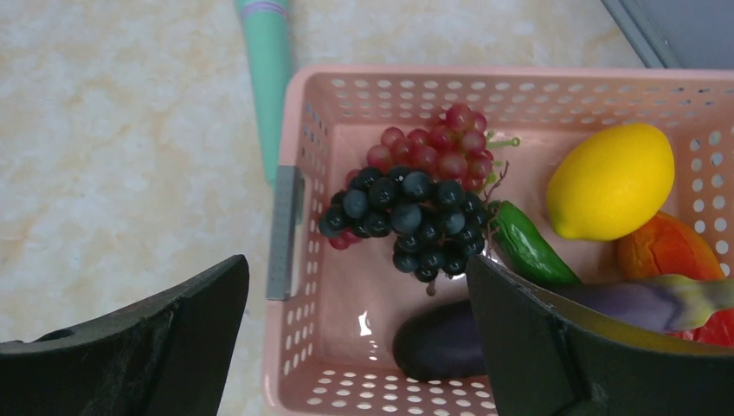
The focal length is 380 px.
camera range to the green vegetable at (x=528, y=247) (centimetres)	26
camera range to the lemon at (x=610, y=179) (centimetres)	23
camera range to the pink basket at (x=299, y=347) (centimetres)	25
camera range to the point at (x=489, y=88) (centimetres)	24
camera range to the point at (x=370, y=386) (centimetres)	24
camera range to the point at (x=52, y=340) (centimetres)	7
